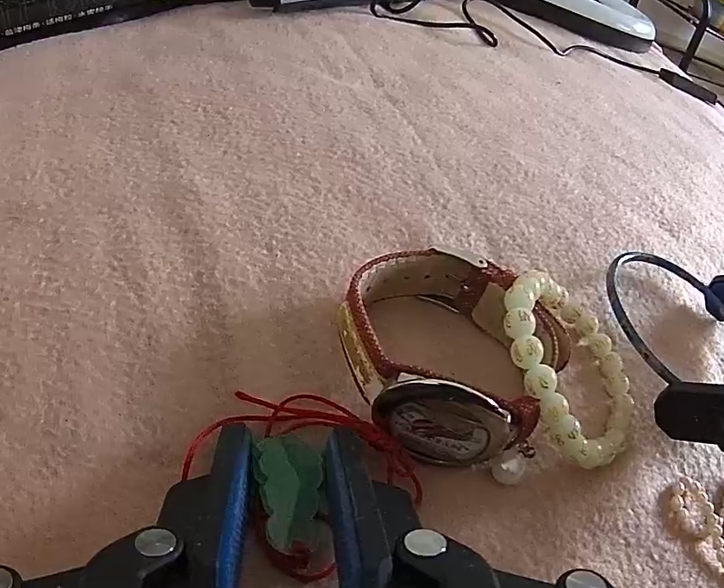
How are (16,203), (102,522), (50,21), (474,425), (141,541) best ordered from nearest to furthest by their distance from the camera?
1. (141,541)
2. (102,522)
3. (474,425)
4. (16,203)
5. (50,21)

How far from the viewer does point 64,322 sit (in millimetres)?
124

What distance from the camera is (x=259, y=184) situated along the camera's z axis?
6.89 inches

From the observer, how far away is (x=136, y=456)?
10.7 centimetres

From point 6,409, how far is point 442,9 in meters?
0.37

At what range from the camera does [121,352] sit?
0.12m

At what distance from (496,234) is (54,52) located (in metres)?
0.23

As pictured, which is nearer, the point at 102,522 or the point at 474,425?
the point at 102,522

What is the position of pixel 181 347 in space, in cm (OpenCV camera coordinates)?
(-4.5, 1.3, 12.8)

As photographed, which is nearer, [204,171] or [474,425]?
[474,425]

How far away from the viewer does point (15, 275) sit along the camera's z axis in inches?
5.10

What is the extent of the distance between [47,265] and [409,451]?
0.369ft

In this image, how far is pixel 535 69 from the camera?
31.2cm

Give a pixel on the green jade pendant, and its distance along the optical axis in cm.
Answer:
[289,484], 10.4 cm

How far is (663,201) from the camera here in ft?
0.78

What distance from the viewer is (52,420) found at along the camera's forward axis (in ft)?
0.35

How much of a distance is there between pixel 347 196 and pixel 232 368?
0.08m

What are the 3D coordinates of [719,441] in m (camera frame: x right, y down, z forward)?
(0.106, 0.041, 0.125)

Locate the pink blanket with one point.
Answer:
(125, 212)
